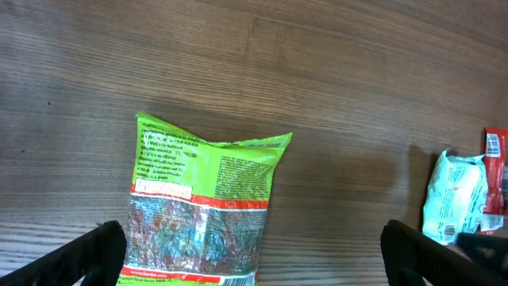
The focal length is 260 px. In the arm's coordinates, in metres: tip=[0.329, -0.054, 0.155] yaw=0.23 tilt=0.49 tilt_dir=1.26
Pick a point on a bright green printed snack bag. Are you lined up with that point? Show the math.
Bright green printed snack bag: pixel (206, 206)
Where the gripper would land: (211, 175)
Offset right in the image: about -0.003 m
Offset up in the image: about -0.028 m
Image right, in the arm's axes = (cos(yaw), sin(yaw)) = (cos(0.23), sin(0.23)) = (0.974, 0.228)
Image up, in the arm's axes = (-sin(yaw), cos(yaw)) = (-0.228, 0.974)
Move = offset right * image right + offset up * image up = -0.003 * (0.974, 0.228) + (-0.028) * (-0.228, 0.974) = (0.003, -0.028) m
New position = tip + move = (0.329, -0.054) + (0.003, -0.028) = (0.332, -0.082) m
Length of the move = sqrt(0.003^2 + (-0.028)^2) = 0.028 m
Lined up (within 0.02 m)? 0.028 >= 0.02, so no
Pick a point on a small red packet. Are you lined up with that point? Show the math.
Small red packet: pixel (496, 158)
Where the gripper would land: (211, 175)
Offset right in the image: about 0.404 m
Offset up in the image: about 0.006 m
Image right, in the arm's axes = (cos(yaw), sin(yaw)) = (cos(0.23), sin(0.23)) = (0.974, 0.228)
Image up, in the arm's axes = (-sin(yaw), cos(yaw)) = (-0.228, 0.974)
Move = offset right * image right + offset up * image up = 0.404 * (0.974, 0.228) + 0.006 * (-0.228, 0.974) = (0.392, 0.098) m
New position = tip + move = (0.329, -0.054) + (0.392, 0.098) = (0.721, 0.044) m
Length of the move = sqrt(0.392^2 + 0.098^2) = 0.404 m
Lined up (within 0.02 m)? 0.404 >= 0.02, so no
